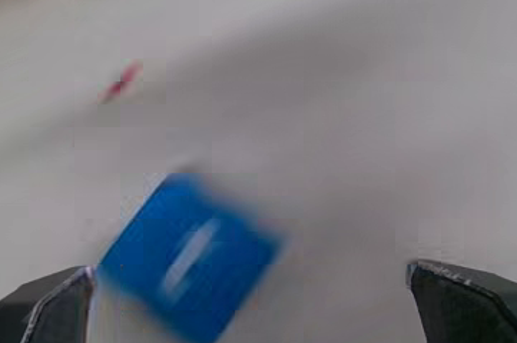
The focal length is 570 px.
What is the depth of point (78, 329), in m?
0.09
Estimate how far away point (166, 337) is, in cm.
12.3
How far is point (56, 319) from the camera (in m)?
0.08
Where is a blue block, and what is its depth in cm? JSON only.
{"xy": [191, 255], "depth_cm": 12.7}
